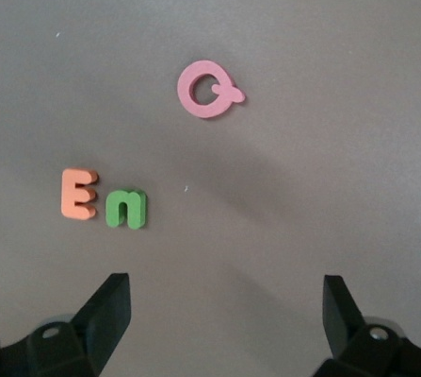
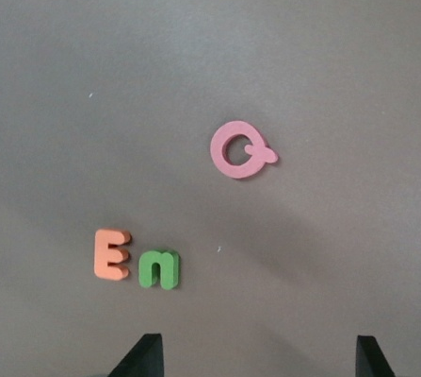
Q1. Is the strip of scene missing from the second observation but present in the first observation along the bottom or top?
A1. bottom

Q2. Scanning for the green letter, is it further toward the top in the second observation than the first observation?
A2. no

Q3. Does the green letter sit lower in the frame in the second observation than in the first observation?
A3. yes

